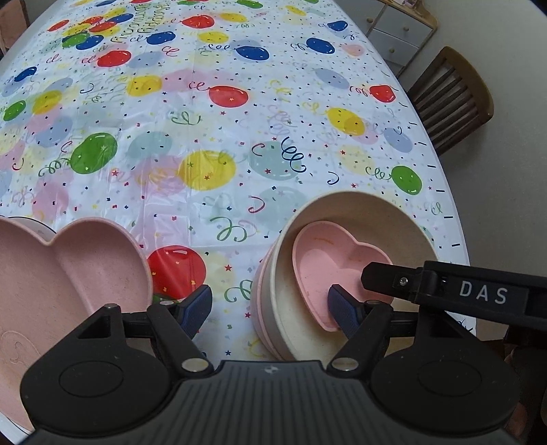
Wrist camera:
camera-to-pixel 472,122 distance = 22.6 inches
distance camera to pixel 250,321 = 7.2 inches
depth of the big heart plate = 4.6 inches
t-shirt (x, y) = No t-shirt in view
